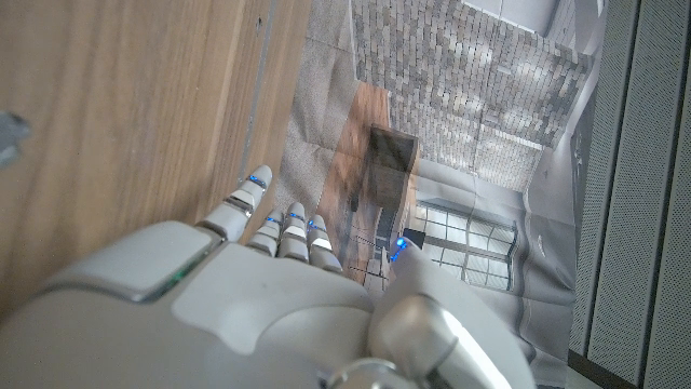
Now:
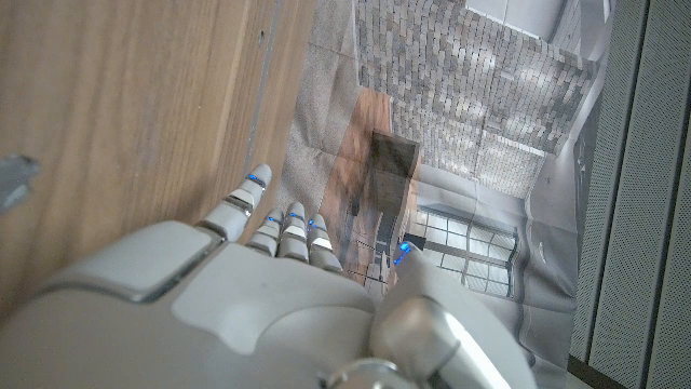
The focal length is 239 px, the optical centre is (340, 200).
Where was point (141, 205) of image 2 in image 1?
[139, 185]
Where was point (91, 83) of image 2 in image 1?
[84, 45]
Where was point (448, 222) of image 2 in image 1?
[448, 216]
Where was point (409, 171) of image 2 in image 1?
[408, 165]
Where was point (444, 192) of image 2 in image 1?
[443, 187]
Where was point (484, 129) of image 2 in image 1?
[482, 123]
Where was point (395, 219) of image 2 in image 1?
[395, 214]
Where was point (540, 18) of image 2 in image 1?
[535, 13]
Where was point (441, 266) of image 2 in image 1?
[440, 261]
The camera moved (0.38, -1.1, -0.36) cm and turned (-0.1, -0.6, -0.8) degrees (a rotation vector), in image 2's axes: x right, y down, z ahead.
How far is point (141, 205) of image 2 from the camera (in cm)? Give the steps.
In image 1: (139, 185)
Lens distortion: small
With the camera's turn undone = (139, 185) rotated by (0.1, 0.6, 0.8) degrees = (143, 182)
Parallax in y = 182 - 205 = -23 px
Pixels from centre = 182 - 200 = -18 px
Depth = (focal length * move down - pixels from centre * move ahead) / parallax = (239 * (-1.1) - (-18) * (-0.36)) / (-23) = (-262.9 - 6.48) / (-23) = -269.38 / (-23) = 11.7 cm
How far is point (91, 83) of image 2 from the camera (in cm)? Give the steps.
In image 1: (84, 45)
Lens distortion: small, but non-square pixels can throw off triangulation
Depth by eye ≈ 8.4 cm
